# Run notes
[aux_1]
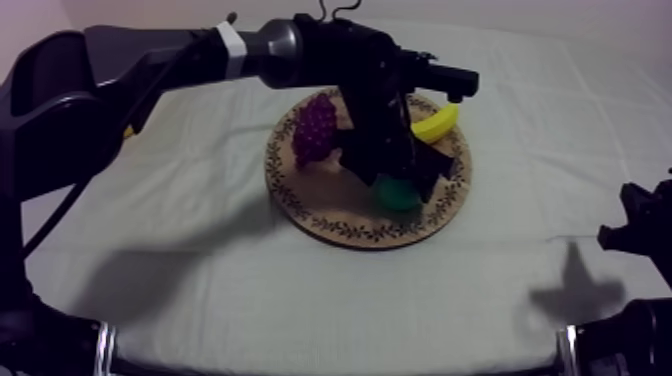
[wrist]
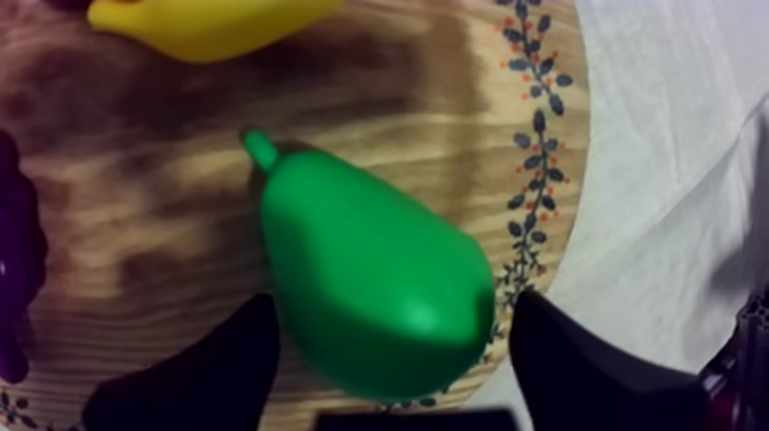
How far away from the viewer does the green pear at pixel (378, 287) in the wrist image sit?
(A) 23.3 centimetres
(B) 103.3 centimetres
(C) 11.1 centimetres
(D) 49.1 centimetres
C
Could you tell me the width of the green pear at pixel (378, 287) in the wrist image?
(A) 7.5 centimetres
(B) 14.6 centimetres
A
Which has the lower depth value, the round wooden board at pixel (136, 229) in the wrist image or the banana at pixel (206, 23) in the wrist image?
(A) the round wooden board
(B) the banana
B
